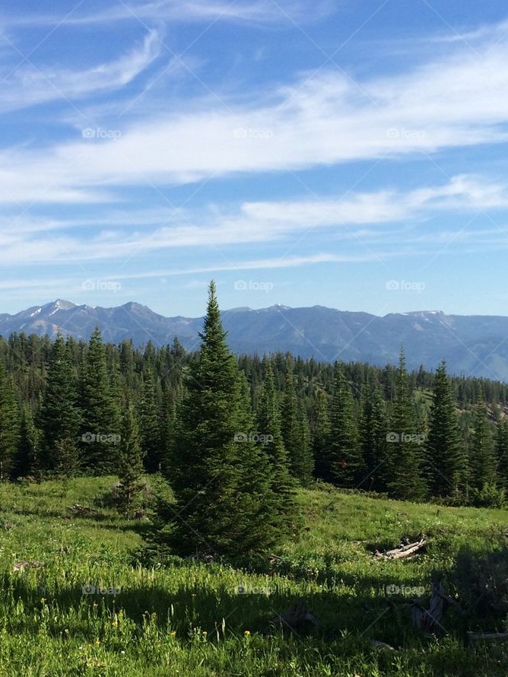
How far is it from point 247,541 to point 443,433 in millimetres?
50007

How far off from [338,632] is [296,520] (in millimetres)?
30066

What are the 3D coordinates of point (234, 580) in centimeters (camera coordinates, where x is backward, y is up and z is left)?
(-1097, -455, 36)

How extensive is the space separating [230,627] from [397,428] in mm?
61571

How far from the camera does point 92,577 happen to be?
1004 cm

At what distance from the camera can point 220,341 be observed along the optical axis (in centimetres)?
2815

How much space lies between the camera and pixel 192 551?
929 inches

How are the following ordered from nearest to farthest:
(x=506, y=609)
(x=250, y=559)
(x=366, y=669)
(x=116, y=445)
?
(x=366, y=669), (x=506, y=609), (x=250, y=559), (x=116, y=445)

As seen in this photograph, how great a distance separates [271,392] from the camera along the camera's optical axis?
62.9m

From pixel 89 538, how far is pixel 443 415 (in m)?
48.1

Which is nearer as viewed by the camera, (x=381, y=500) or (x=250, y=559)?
(x=250, y=559)

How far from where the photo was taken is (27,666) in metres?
6.31

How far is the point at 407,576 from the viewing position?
1495cm

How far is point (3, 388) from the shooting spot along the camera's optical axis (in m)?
63.2

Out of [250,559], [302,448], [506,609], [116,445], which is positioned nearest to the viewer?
[506,609]

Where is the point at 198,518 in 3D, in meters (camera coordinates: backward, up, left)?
(-24.00, -7.37, 2.25)

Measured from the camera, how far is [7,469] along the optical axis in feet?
205

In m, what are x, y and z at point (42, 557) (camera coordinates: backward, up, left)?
(-12.79, -4.84, 4.66)

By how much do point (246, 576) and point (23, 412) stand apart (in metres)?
64.8

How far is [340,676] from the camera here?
6290mm

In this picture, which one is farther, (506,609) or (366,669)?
(506,609)

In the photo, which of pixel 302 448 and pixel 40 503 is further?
pixel 302 448

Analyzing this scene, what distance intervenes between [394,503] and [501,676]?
4114cm
